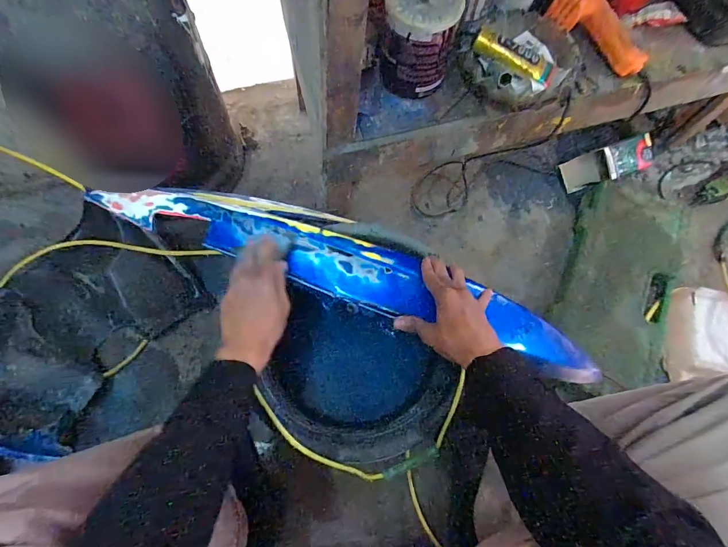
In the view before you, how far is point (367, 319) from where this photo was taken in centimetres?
53.8

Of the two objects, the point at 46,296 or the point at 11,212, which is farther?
the point at 11,212

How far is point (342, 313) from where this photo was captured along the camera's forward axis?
0.539 m

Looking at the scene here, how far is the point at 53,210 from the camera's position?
34.51 inches

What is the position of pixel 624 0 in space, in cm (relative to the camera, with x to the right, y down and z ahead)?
(47.1, -49.3, 69.3)

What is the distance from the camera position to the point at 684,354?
747mm

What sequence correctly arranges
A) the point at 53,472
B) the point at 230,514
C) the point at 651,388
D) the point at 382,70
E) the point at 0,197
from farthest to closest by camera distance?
the point at 0,197
the point at 382,70
the point at 230,514
the point at 651,388
the point at 53,472

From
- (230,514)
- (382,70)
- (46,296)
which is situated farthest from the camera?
(46,296)

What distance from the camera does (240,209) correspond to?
1.914ft

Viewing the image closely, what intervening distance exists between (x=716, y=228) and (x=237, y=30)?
122.4cm

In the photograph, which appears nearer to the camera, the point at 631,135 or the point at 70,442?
the point at 70,442

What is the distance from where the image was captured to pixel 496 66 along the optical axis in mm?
609

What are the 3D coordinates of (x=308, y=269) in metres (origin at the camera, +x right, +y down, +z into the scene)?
(-0.079, -0.006, 0.547)

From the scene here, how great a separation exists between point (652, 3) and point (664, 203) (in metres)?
0.390

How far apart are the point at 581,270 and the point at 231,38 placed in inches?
38.40

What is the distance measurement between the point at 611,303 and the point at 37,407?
1072mm

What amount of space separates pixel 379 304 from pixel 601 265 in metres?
0.554

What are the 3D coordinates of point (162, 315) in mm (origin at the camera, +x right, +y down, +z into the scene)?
(-411, 86, 785)

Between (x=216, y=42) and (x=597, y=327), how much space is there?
1074 millimetres

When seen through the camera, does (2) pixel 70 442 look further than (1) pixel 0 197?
No

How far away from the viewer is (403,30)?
533 millimetres

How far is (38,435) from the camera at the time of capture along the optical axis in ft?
2.021

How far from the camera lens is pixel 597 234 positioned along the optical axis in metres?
0.848
